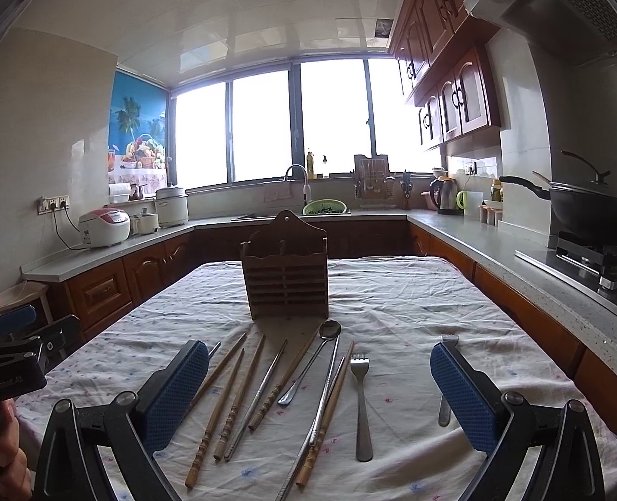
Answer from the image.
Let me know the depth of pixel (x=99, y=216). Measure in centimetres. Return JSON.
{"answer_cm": 110.0}
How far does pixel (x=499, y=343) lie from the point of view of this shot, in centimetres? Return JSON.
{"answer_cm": 29.5}
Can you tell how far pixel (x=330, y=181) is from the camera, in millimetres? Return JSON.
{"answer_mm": 2094}
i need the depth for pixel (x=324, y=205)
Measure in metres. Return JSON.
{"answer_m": 1.961}
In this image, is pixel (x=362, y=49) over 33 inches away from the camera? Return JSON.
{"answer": true}
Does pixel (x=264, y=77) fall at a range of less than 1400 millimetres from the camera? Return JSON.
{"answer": false}
